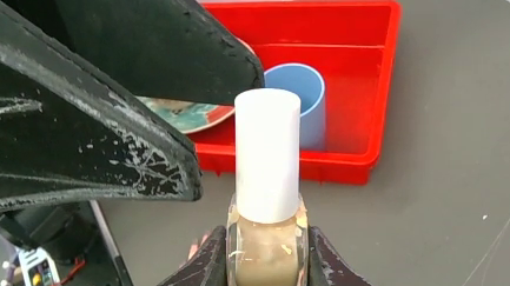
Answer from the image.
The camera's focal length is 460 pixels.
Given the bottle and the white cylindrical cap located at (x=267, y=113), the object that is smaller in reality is the white cylindrical cap.
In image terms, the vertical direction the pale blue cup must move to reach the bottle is down.
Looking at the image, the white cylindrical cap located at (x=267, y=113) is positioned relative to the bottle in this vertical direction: up.
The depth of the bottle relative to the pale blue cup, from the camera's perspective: closer.
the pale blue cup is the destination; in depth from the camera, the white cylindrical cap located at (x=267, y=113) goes farther
